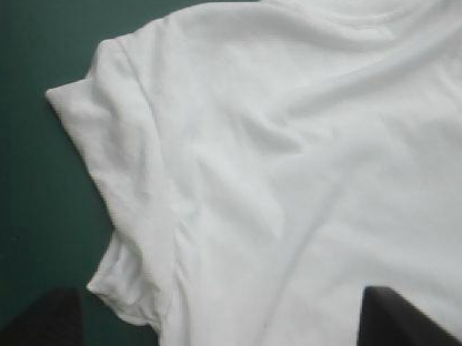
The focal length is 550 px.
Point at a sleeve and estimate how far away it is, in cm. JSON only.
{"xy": [104, 111], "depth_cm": 37.7}
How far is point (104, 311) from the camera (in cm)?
36.1
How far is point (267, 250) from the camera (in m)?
0.379
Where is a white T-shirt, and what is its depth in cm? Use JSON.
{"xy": [292, 150], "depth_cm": 40.1}
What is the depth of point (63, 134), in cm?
38.5
